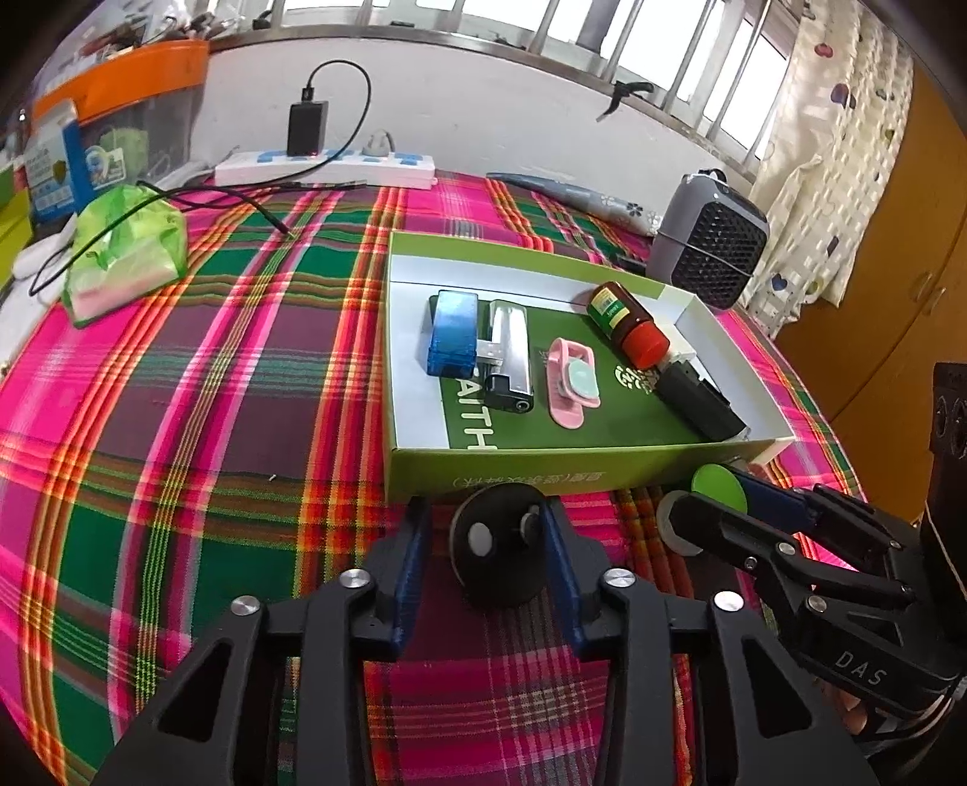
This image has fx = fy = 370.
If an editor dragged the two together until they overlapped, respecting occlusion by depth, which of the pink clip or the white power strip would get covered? the white power strip
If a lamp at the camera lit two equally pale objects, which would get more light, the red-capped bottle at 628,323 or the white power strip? the red-capped bottle
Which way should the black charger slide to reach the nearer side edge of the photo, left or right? left
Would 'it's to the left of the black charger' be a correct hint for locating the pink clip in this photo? no
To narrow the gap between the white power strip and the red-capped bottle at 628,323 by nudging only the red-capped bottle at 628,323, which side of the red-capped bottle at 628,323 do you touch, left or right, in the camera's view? right
